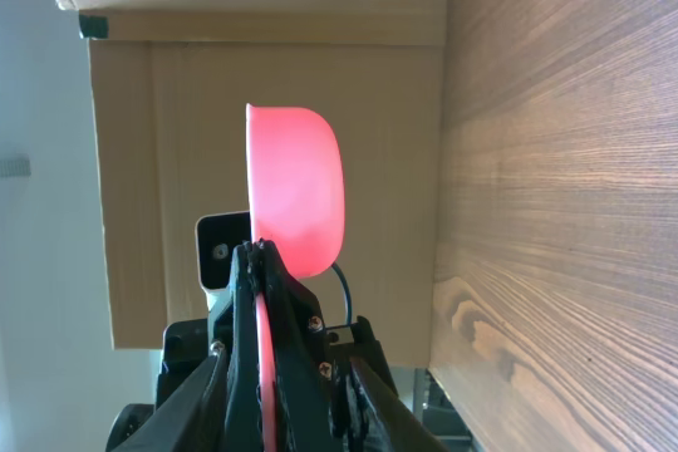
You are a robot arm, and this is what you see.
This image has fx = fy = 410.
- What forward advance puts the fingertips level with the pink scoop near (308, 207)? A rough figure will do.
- 0.06 metres
